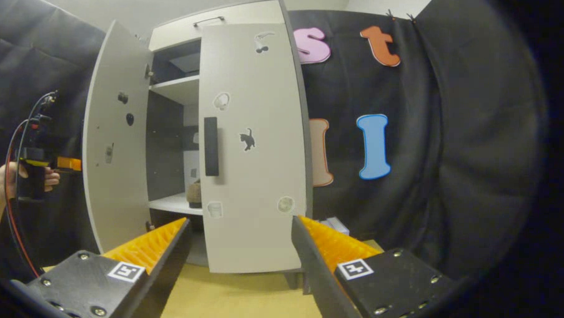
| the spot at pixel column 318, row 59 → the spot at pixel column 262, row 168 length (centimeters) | 66.9 |
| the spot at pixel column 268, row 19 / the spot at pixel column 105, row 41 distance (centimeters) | 50.4 |
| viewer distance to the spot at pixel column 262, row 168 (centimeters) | 47.4 |
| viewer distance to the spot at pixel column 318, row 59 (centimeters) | 81.0 |
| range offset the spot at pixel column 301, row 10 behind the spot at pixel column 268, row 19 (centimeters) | 30.9 |
